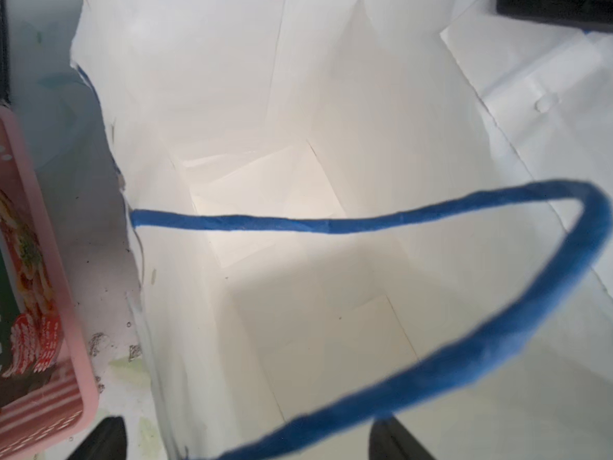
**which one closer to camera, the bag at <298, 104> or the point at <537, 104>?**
point at <537, 104>

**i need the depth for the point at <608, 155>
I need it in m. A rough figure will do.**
0.16

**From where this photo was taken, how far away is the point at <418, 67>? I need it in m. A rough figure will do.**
0.20

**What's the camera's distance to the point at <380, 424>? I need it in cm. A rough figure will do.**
9

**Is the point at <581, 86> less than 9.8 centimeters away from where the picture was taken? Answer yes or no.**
no

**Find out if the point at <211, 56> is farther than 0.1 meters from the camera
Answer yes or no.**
yes

